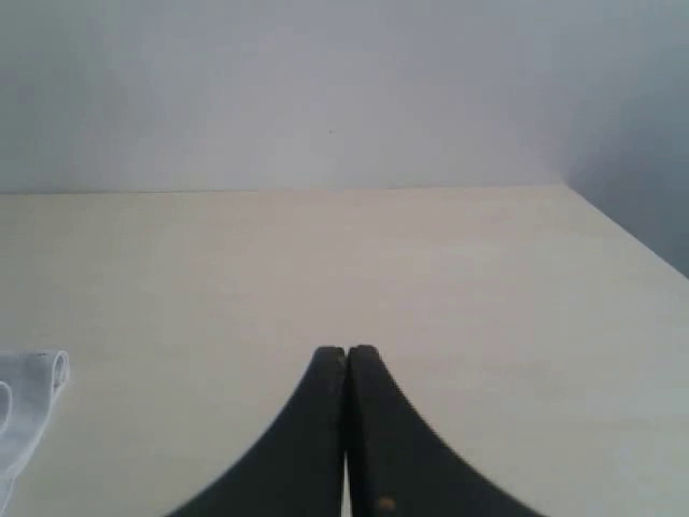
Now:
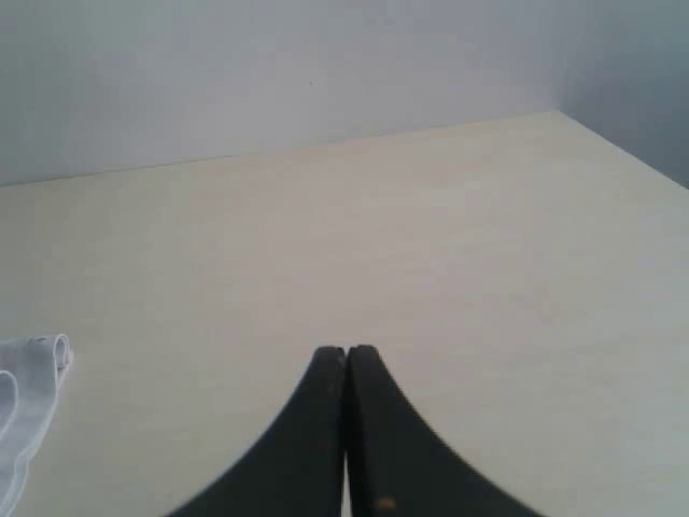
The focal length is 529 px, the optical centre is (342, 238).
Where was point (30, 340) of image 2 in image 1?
[32, 353]
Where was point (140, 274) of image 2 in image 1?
[145, 298]
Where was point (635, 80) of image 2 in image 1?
[643, 165]
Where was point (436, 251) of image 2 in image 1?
[439, 310]
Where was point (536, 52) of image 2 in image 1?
[550, 128]
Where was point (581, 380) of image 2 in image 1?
[573, 459]
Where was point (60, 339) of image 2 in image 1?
[60, 356]
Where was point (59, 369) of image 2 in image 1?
[55, 386]
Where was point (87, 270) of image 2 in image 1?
[93, 288]
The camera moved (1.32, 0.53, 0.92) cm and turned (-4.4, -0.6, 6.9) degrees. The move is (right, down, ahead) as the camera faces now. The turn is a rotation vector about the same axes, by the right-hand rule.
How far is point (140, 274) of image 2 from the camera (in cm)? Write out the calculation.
Same point in image 1: (145, 298)
Lens distortion: small
Without the rotation = (145, 298) rotated by (4.4, 0.6, -6.9) degrees = (159, 280)
Parallax in x = 159 - 140 = 19 px
Pixels from centre = 159 - 342 = -183 px
Depth = (focal length * move right - pixels from centre * move ahead) / parallax = (529 * 1.32 - (-183) * 0.92) / 19 = (698.28 - (-168.36)) / 19 = 866.64 / 19 = 45.6 cm
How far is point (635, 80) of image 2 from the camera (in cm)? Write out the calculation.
Same point in image 1: (643, 165)
Lens distortion: small
Without the rotation = (643, 165) rotated by (4.4, 0.6, -6.9) degrees = (642, 86)
Parallax in x = 642 - 635 = 7 px, too small to triangulate
Estimated depth: about 71.1 cm
